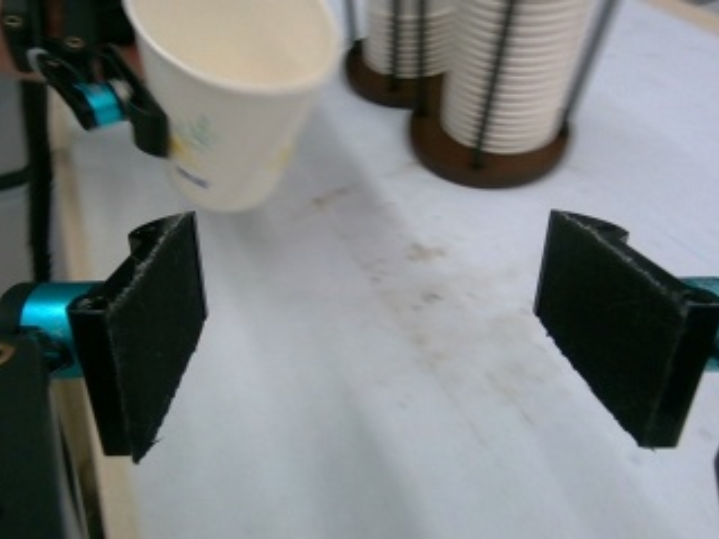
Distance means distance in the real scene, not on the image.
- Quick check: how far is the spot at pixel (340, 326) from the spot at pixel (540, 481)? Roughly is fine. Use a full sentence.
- The vector from the spot at pixel (340, 326) to the spot at pixel (540, 481) has a length of 11 centimeters.
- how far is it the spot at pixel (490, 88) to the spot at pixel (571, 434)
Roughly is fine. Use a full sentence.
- distance from the spot at pixel (490, 88) to the spot at pixel (571, 434) is roughly 18 centimeters
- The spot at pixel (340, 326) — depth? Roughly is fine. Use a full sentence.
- The spot at pixel (340, 326) lies at roughly 25 centimeters from the camera.
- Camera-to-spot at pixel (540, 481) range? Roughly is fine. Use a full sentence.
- The range from the camera to the spot at pixel (540, 481) is 20 centimeters.
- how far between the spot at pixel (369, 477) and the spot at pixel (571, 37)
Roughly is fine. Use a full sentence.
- Going straight from the spot at pixel (369, 477) to the spot at pixel (571, 37) covers 24 centimeters.
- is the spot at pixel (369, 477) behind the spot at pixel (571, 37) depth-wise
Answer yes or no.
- No.
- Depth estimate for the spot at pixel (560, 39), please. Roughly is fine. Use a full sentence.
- The camera sees the spot at pixel (560, 39) at a depth of 26 centimeters.
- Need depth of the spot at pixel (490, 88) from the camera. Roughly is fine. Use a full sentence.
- Along the camera's viewing axis, the spot at pixel (490, 88) is 26 centimeters out.
